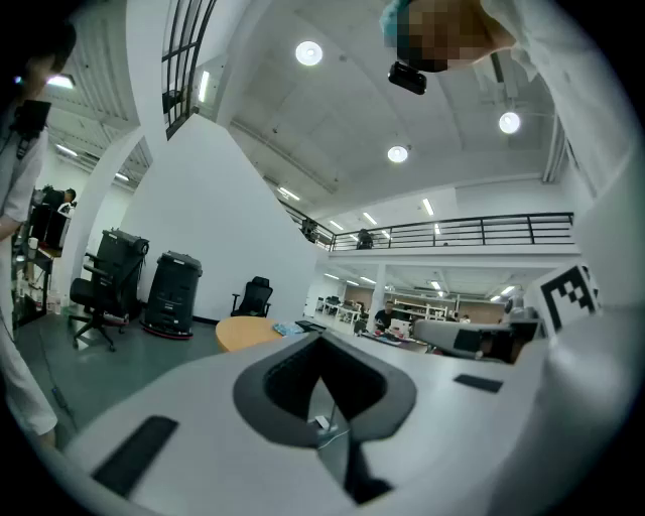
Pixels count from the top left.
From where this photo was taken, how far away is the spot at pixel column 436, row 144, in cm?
316
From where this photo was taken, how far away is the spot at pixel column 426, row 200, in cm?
482
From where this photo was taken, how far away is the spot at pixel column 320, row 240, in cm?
589
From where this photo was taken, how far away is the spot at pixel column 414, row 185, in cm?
395
